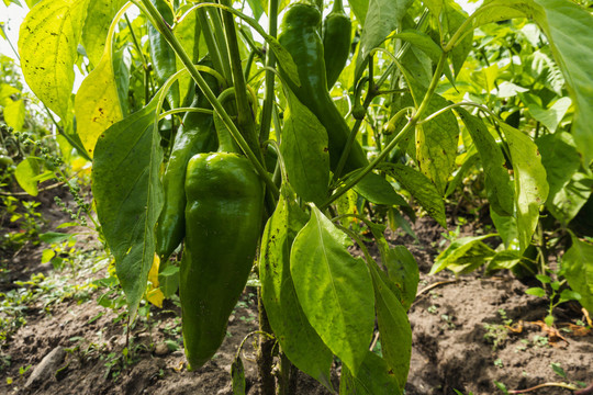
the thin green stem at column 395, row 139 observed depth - 302 mm
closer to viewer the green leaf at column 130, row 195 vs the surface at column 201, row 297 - the green leaf at column 130, row 195
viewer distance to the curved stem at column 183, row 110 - 303 mm
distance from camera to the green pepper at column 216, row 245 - 297 mm
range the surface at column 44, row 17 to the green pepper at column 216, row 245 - 161 mm
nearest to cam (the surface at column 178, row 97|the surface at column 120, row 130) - the surface at column 120, row 130
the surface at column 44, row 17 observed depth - 266 mm
